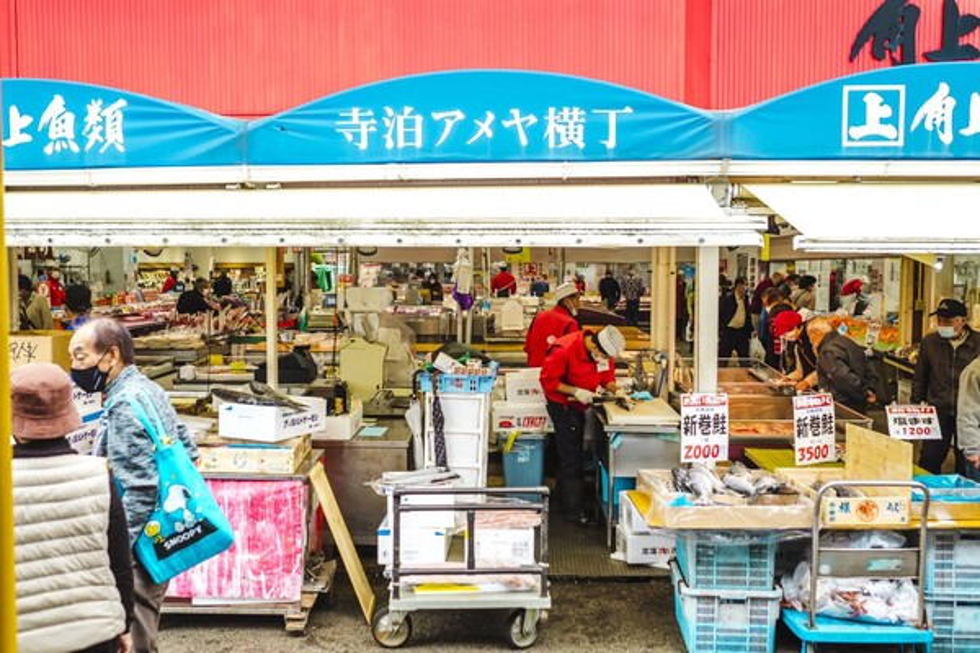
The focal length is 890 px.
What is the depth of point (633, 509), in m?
6.402
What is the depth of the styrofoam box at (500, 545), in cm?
534.4
